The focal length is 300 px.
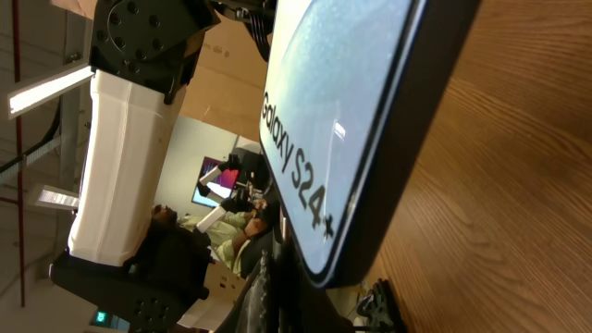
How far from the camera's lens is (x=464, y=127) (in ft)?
1.683

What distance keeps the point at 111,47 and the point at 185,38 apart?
0.049 m

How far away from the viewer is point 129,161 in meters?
0.250

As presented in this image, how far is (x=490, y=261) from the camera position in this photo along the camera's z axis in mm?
389

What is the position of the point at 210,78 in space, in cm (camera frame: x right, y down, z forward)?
(-21.7, -22.7, 78.4)

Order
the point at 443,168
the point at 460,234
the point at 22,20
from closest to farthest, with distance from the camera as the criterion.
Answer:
the point at 460,234
the point at 443,168
the point at 22,20

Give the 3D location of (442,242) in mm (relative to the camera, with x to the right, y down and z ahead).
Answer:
(237, 124, 475)

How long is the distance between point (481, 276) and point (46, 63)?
13.322 feet

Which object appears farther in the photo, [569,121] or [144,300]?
[569,121]

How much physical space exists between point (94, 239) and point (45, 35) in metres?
3.781

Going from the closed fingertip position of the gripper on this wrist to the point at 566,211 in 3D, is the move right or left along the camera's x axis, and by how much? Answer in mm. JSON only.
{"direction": "right", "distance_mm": 301}

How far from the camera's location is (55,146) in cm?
337.5

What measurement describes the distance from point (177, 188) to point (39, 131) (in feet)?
5.192

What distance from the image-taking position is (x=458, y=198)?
0.474 meters

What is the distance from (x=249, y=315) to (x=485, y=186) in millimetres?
473

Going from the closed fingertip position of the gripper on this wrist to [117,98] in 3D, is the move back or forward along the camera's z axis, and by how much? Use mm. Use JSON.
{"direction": "forward", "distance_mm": 122}

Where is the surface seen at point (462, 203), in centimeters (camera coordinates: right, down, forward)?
(26.3, 6.0, 46.5)

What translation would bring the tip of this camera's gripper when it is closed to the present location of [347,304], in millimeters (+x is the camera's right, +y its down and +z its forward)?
(118, 270, 558)

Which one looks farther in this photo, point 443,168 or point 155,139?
point 443,168

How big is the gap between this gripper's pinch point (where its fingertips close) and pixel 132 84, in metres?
0.187

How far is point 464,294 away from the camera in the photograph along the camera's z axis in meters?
0.409

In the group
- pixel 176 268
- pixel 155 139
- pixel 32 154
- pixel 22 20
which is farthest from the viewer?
pixel 32 154

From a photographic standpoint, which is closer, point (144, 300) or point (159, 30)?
point (159, 30)

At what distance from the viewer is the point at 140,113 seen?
0.229 metres

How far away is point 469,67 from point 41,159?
4196 mm

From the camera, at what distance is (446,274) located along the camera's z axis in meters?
0.448

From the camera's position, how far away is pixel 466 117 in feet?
1.695
